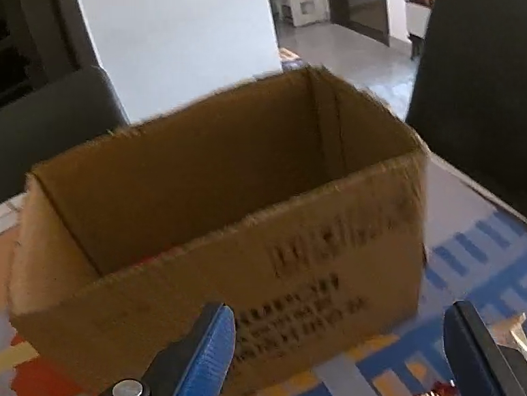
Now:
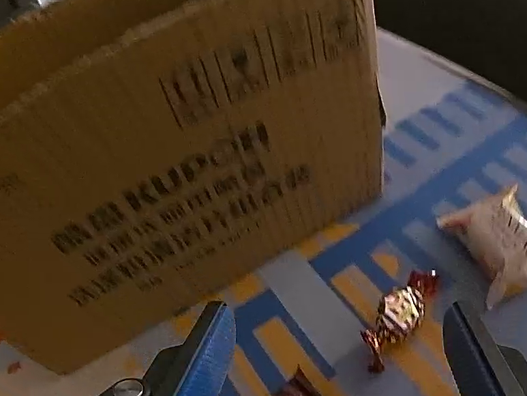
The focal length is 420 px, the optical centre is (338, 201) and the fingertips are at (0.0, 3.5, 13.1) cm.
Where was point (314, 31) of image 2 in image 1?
[382, 212]
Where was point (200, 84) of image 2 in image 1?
[297, 251]
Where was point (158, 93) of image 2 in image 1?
[266, 257]
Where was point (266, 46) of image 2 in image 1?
[346, 224]
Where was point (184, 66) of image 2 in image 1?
[287, 240]
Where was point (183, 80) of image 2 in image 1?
[285, 249]
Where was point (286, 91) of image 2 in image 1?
[357, 253]
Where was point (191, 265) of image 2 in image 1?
[265, 363]
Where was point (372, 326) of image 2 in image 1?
out of view
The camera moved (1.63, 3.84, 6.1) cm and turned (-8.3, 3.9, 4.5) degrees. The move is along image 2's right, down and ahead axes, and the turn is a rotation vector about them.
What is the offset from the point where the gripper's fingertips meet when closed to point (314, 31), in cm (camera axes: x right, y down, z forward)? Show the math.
Match in image 1: (382, 212)
Lens distortion: too large to triangulate
Estimated depth: about 15.2 cm
Right of the camera: about -0.9 cm
Down from the camera: about -6.5 cm
Offset = (right, down, depth) - fingertips = (-0.9, -6.5, 15.2) - (0.0, 3.5, 13.1) = (-0.9, -10.0, 2.1) cm
Is that point where the fingertips would close? no
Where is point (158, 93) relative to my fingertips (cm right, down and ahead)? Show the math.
Match in image 1: (266, 257)
Lens distortion: too large to triangulate
Estimated depth: about 13.2 cm
Right of the camera: about -6.2 cm
Down from the camera: about -3.7 cm
Offset = (right, down, depth) - fingertips = (-6.2, -3.7, 13.2) - (0.0, 3.5, 13.1) = (-6.2, -7.2, 0.1) cm
Is that point where the fingertips would close? no
